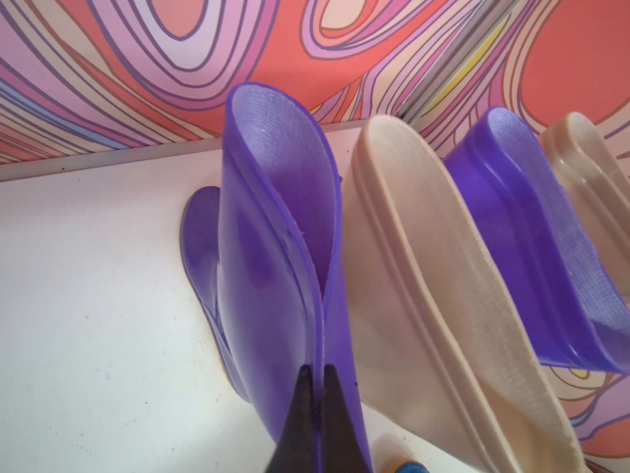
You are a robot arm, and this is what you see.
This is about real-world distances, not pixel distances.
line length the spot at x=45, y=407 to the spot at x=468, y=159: 41.3 centimeters
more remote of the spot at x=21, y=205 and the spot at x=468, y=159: the spot at x=21, y=205
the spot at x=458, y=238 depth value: 12.8 centimeters
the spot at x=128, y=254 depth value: 31.1 centimeters
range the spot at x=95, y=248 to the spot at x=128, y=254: 3.3 centimeters
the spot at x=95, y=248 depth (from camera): 30.2 centimeters
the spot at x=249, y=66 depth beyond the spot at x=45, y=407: 10.0 centimeters
